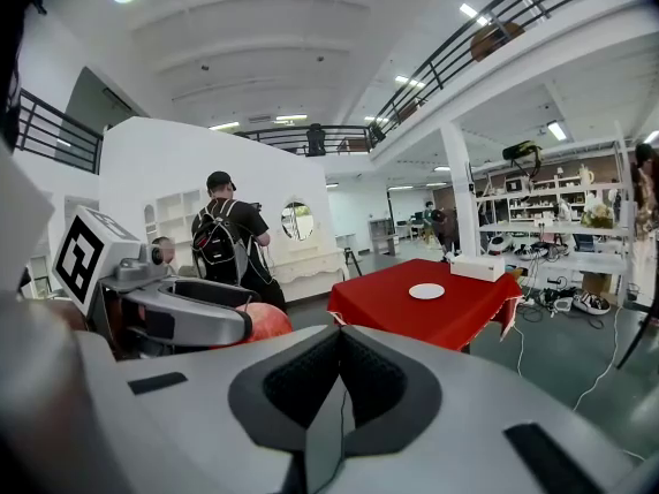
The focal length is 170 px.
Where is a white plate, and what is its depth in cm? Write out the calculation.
Position in the image: (428, 293)
Edge pixels: (409, 291), (444, 291)
Size in the image = 444 - 409 = 35 px
Physical size ≈ 15.4 cm
Depth = focal length * physical size / size in the image = 170 * 15.4 / 35 = 74.8 cm
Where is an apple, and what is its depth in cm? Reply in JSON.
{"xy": [265, 319], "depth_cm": 14.3}
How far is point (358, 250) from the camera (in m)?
5.569
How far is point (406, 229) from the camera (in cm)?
654.6
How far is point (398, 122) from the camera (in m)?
3.305
